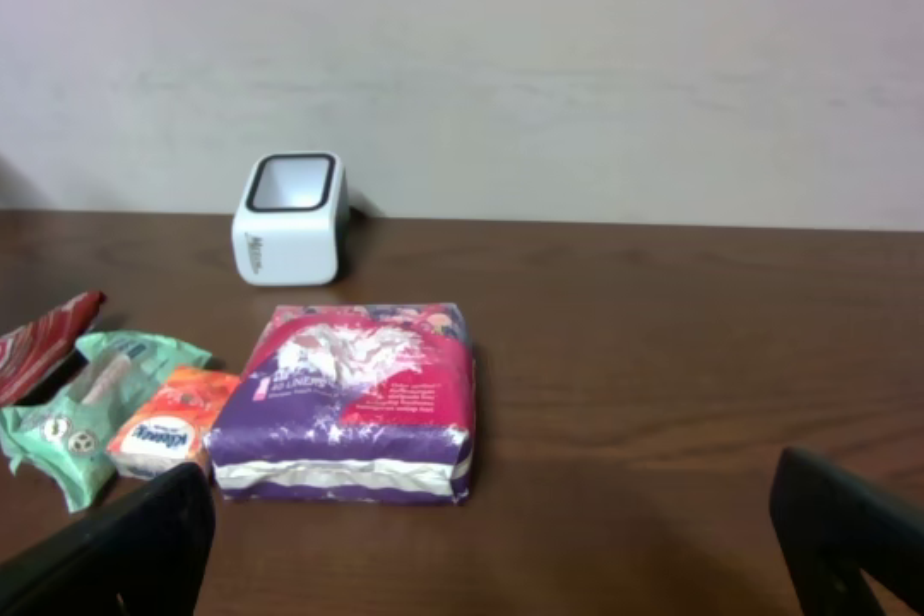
**Question:** If this photo were rotated 360 degrees, which side would the teal packet near (53, 435) be on, right or left?
**Answer:** left

**Question:** Judged from the camera's view, is the sentence 'the teal packet near (53, 435) is not on the gripper's right' true or false?
**Answer:** true

